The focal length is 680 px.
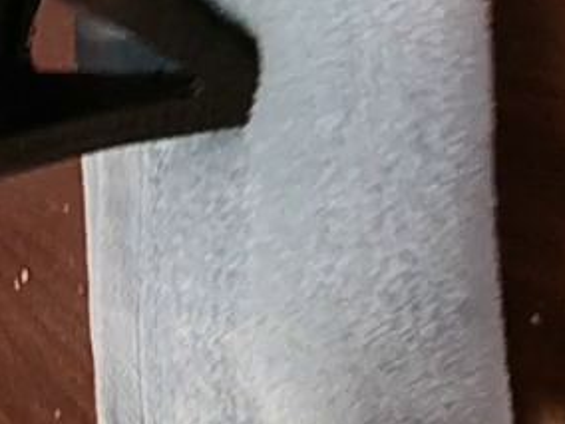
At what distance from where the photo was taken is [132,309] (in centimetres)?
19.0

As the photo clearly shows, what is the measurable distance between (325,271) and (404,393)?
0.095ft

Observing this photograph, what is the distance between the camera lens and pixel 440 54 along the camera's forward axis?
0.382 ft

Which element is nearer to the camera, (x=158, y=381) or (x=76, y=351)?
(x=158, y=381)

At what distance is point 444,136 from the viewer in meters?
0.119

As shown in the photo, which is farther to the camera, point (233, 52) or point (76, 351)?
point (76, 351)

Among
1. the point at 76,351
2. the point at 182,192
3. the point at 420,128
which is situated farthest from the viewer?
the point at 76,351

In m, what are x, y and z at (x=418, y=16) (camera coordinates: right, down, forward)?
(0.024, -0.035, 0.116)

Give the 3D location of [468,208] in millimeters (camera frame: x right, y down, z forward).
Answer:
(34, -1, 120)

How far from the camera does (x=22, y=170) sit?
0.140m

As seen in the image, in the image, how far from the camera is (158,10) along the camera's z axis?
12.9 centimetres

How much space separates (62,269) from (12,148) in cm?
9.9

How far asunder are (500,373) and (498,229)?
3.1 centimetres

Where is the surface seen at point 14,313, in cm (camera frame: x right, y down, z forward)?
(-10.5, 4.0, 24.9)

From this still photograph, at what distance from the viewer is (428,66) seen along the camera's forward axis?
11.7 cm

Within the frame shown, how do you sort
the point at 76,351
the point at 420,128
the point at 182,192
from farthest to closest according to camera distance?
the point at 76,351 → the point at 182,192 → the point at 420,128

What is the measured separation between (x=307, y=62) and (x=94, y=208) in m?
0.097

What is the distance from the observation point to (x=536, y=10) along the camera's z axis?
13.1 centimetres

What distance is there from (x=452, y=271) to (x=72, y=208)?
14.3 cm

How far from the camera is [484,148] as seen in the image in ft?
0.391

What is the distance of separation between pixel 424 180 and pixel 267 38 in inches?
1.73

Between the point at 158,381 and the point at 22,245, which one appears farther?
the point at 22,245

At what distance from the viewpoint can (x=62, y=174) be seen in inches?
8.84
